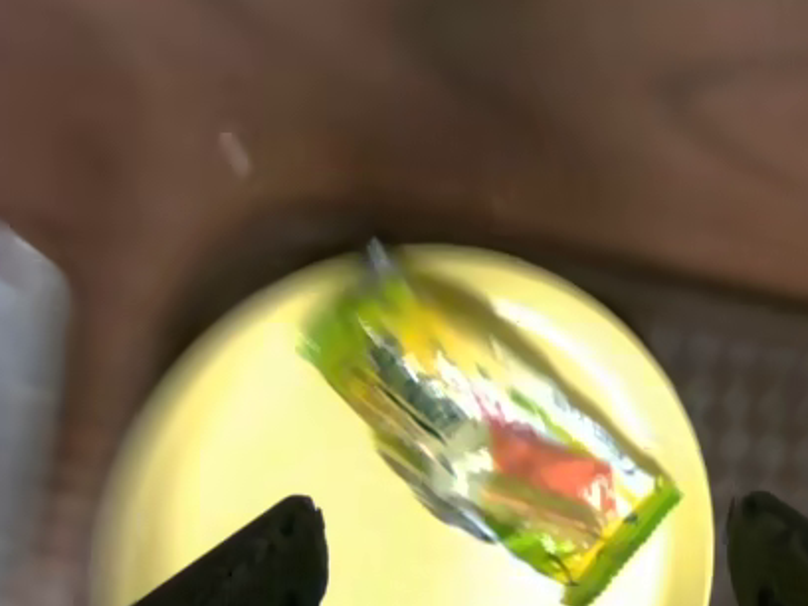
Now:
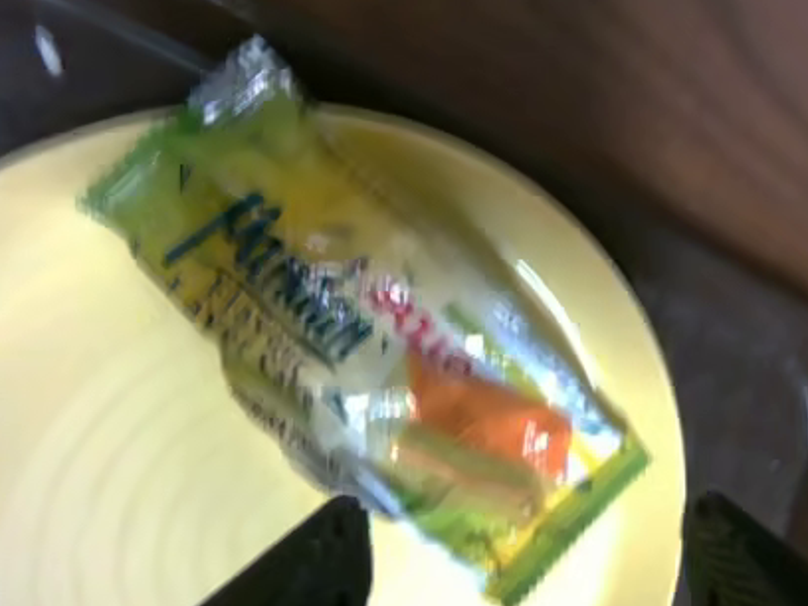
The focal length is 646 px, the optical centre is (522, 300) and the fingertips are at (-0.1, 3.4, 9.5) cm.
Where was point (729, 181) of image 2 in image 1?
[740, 245]
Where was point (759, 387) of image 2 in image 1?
out of view
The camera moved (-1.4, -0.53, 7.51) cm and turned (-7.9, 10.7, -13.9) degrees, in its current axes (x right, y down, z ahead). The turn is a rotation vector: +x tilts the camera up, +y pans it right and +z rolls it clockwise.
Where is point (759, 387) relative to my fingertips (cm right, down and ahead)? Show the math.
Same point in image 1: out of view, so can't triangulate
Estimated depth ≈ 21.1 cm
Right of the camera = (x - centre x) × depth / focal length = (759 - 522) × 21.1 / 646 = 7.7 cm
Down from the camera = (y - centre y) × depth / focal length = (387 - 300) × 21.1 / 646 = 2.8 cm
Offset = (right, down, depth) - fingertips = (7.7, 2.8, 21.1) - (-0.1, 3.4, 9.5) = (7.8, -0.6, 11.6) cm
Between the fingers? no
